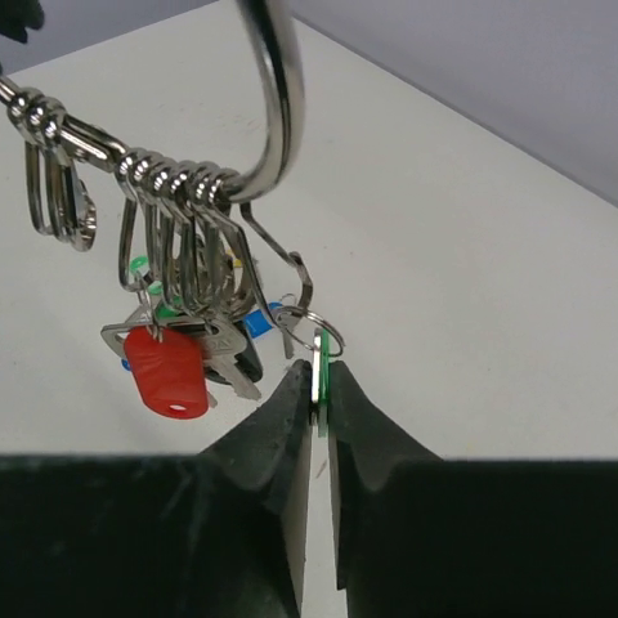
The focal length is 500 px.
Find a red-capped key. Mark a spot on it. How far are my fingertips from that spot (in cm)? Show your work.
Where the fingertips would meet: pixel (320, 372), depth ≈ 14.9 cm
Red-capped key: pixel (166, 367), depth ≈ 14.2 cm
Forward = object depth - fingertip depth = 14.2 - 14.9 = -0.7 cm
Right of the fingertips ≈ -4.4 cm
Down from the fingertips ≈ -0.2 cm
Total distance = sqrt(forward^2 + right^2 + down^2) = sqrt((-0.7)^2 + (-4.4)^2 + (-0.2)^2) = 4.5 cm
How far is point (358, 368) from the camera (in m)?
0.429
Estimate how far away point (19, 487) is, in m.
0.033
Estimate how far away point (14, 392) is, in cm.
38.7
